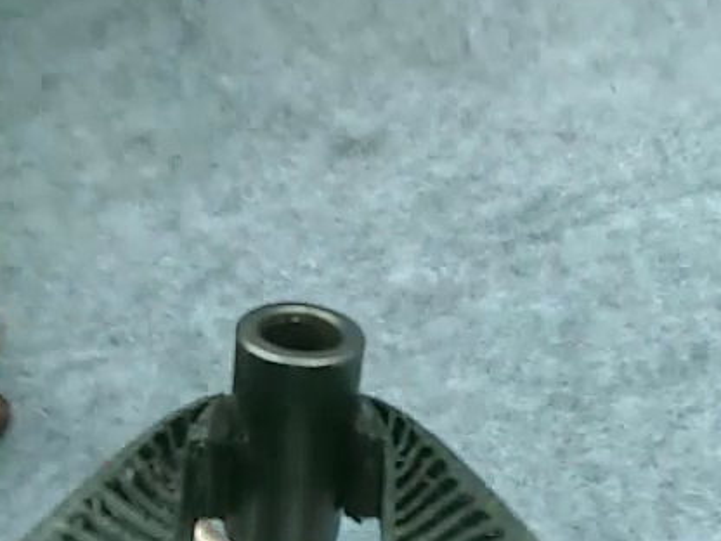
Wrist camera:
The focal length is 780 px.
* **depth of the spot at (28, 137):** 23.7 cm
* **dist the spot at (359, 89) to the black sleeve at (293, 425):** 13.9 cm
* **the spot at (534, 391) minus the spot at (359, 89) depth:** -3.2 cm
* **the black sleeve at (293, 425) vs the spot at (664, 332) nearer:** the black sleeve at (293, 425)
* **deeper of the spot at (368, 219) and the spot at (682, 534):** the spot at (368, 219)
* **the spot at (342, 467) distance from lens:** 11.3 cm
